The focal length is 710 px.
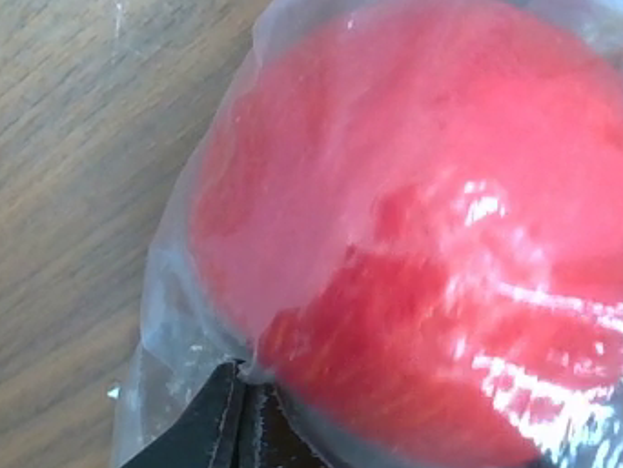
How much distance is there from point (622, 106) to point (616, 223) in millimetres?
19

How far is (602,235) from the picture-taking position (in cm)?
10.9

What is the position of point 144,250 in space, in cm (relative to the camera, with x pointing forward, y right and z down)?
(16.8, -4.0, 0.4)

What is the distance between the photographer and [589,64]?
0.11 meters

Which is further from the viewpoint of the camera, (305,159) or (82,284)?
(82,284)

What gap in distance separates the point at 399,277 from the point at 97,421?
11.9 centimetres

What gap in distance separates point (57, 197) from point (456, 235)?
0.10 metres

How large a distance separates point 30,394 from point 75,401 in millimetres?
12

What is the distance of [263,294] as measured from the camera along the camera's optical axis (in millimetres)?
111

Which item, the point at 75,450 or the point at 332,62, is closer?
the point at 332,62

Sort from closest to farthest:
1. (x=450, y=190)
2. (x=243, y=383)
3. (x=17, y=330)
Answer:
(x=450, y=190) → (x=243, y=383) → (x=17, y=330)

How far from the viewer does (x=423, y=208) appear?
10.2 centimetres

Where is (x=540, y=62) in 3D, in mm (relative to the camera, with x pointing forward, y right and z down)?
(110, 35, -26)

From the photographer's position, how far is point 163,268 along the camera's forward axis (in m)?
0.17

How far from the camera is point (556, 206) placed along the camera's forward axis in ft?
0.35

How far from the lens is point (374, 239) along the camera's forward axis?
0.10 meters

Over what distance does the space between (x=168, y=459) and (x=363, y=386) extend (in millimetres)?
32

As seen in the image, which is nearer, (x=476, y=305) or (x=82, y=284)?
(x=476, y=305)

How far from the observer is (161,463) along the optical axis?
0.303 ft

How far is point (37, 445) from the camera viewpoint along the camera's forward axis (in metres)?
0.19

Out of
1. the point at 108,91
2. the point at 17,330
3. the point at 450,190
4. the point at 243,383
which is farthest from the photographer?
the point at 17,330

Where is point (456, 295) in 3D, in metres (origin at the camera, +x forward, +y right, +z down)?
(0.104, 0.021, 0.009)
